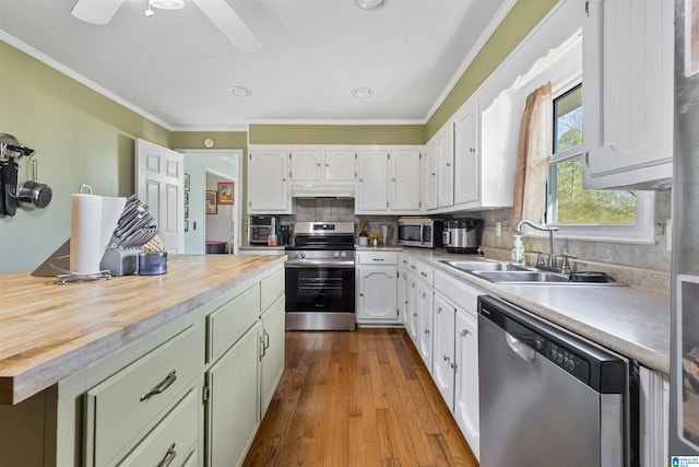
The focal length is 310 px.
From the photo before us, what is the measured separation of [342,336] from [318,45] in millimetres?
2648

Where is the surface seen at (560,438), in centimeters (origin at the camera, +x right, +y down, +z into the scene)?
(54, 53, 81)

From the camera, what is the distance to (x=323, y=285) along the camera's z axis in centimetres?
345

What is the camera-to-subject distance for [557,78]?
1.94 m

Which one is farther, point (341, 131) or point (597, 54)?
point (341, 131)

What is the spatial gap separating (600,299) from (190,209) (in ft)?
19.3

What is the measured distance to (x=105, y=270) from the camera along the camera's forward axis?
1200 mm

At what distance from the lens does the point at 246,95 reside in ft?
10.5

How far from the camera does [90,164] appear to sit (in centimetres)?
297

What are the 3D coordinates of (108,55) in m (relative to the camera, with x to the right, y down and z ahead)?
(-1.91, -1.41, 2.48)

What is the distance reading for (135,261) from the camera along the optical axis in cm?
128

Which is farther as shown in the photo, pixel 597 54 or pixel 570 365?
pixel 597 54

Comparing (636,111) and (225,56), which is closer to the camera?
(636,111)

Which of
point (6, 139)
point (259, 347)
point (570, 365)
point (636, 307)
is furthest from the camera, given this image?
point (6, 139)

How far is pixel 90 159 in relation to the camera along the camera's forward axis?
9.73 feet

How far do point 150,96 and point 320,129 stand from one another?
1836 millimetres

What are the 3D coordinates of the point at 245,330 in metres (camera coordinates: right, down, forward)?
(-0.47, 0.44, 1.42)

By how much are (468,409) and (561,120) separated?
1831 mm

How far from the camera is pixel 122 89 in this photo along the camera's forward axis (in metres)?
3.10

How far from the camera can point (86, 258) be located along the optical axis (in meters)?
1.10

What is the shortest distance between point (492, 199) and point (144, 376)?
212cm

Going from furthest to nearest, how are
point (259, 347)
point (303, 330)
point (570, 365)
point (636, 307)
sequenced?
point (303, 330) → point (259, 347) → point (636, 307) → point (570, 365)

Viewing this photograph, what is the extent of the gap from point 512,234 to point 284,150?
2.72m
